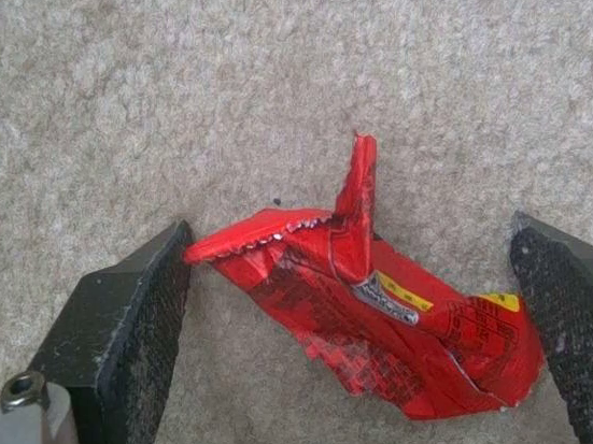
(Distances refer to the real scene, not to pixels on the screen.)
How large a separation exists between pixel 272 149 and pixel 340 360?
0.141ft

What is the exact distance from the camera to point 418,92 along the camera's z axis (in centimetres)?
13.1

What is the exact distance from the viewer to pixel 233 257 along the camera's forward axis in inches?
4.64

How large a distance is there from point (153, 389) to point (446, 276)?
0.075 metres

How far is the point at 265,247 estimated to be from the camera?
0.118 metres

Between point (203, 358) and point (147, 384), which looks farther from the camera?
point (203, 358)

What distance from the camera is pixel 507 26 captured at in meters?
0.130

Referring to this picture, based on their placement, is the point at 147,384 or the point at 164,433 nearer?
the point at 147,384

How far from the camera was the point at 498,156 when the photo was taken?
0.131 metres

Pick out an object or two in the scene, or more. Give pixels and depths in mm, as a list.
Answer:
- crumpled red wrapper (372, 323): 118 mm

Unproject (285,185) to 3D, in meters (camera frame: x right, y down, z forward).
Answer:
(-0.003, -0.007, 0.133)

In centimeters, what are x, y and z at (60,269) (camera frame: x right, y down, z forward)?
(-6.1, 0.9, 13.5)

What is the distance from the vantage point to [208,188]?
134mm

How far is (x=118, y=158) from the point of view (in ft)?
0.439

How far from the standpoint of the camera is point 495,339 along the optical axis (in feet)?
0.382

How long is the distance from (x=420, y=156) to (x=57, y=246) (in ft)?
0.312
